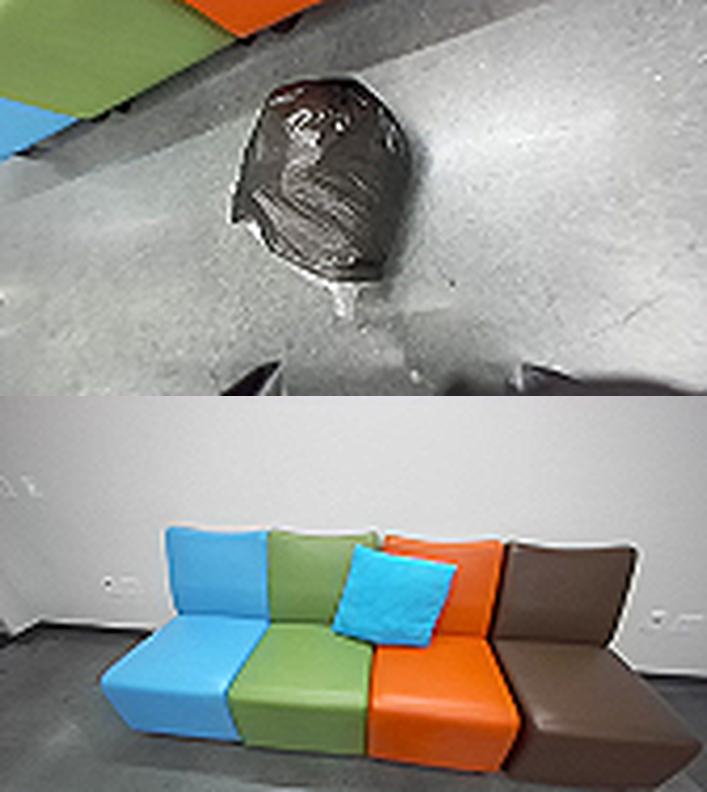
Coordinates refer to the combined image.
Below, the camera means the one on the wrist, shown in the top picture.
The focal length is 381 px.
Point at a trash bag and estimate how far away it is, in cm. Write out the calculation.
Position in the image: (326, 183)
Opposite edges: (297, 261), (357, 81)
Size in pixels = √((357 − 297)² + (261 − 81)²) = 190 px
True size ≈ 30.4 cm
Distance = focal length × true size ÷ size in pixels = 381 × 30.4 ÷ 190 = 61.0 cm
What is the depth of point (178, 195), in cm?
102.8
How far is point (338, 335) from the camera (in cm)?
74.4
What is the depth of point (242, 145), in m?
0.935
